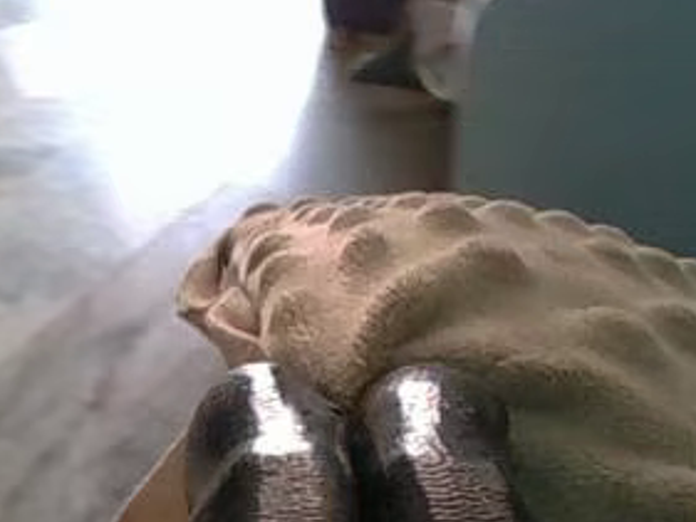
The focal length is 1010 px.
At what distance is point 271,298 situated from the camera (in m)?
0.126

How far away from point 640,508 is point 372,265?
0.147ft

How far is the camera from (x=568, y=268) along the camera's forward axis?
14.0 cm

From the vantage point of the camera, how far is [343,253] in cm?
13.5

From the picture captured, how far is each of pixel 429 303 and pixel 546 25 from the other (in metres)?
0.247

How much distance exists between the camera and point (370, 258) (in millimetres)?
131

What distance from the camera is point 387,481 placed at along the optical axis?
0.244 ft

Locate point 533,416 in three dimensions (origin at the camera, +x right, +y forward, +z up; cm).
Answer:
(1.9, 10.6, -1.6)

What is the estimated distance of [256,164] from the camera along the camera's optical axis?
55.78 inches

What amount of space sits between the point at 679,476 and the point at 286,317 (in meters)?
0.046

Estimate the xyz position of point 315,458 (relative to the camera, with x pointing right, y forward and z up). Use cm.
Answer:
(-0.2, 7.4, -1.5)

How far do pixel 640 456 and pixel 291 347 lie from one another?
0.127 feet

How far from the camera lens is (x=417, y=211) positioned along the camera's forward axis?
158mm

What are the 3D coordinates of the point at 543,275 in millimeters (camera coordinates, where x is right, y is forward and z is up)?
(25, 130, -2)

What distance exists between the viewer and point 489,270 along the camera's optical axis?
0.123m

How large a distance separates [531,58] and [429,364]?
26.2 cm

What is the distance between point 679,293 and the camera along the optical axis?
162 millimetres
